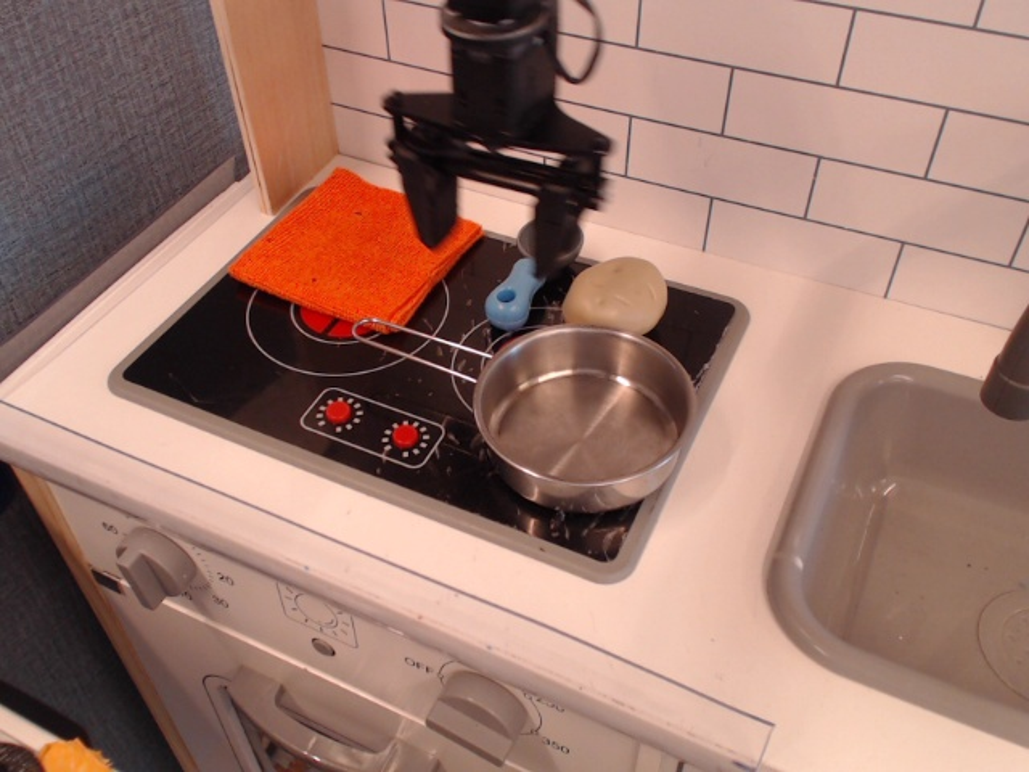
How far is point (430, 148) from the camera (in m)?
0.422
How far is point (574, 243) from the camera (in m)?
0.438
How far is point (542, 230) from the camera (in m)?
0.410
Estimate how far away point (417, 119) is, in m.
0.408
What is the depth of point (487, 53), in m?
0.370
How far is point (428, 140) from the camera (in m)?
0.419
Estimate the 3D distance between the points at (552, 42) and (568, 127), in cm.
3.6
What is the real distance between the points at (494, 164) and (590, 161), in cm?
4.4
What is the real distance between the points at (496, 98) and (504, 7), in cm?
3.7
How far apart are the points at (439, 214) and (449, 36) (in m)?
0.094
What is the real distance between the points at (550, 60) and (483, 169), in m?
0.052
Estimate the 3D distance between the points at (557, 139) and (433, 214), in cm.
7.2
